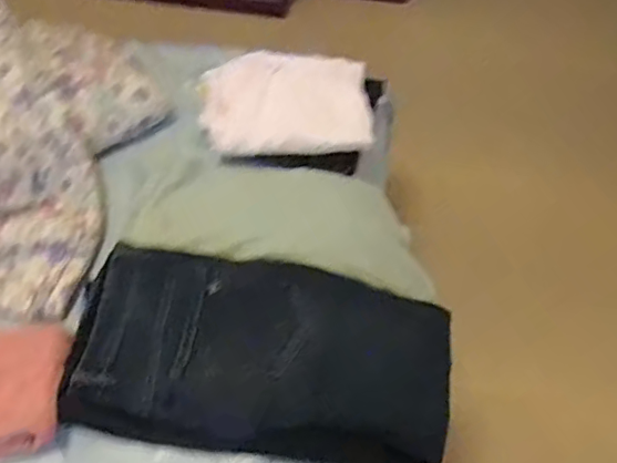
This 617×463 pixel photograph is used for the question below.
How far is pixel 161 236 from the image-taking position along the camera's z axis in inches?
39.15

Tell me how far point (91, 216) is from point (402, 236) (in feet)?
1.693

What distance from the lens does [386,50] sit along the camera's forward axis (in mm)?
2177

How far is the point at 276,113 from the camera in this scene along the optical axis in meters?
1.038

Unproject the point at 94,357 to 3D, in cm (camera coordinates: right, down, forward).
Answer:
(-27.4, 16.1, 79.4)

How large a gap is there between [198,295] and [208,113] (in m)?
0.343

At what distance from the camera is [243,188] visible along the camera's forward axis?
1.038 metres

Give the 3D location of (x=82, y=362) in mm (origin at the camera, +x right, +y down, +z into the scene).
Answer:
(-293, 170, 803)

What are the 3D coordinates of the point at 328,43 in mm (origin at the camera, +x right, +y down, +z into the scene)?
(67, -637, 2129)

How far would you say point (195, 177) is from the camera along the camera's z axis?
1.018 meters

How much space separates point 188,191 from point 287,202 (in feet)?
0.542

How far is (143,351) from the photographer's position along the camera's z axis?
797 millimetres

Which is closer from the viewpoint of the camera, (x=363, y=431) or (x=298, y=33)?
(x=363, y=431)

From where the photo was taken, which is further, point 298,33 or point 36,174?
point 298,33

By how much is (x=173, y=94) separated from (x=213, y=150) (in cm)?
16.6

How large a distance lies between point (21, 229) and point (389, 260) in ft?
1.953

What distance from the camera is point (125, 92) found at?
1.046m

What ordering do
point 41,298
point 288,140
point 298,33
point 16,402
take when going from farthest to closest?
point 298,33 > point 288,140 > point 41,298 > point 16,402

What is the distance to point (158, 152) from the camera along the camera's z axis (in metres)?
1.067

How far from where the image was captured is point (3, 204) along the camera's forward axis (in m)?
0.953

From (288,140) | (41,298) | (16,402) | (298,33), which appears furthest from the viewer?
(298,33)

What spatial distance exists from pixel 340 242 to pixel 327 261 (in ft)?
0.135
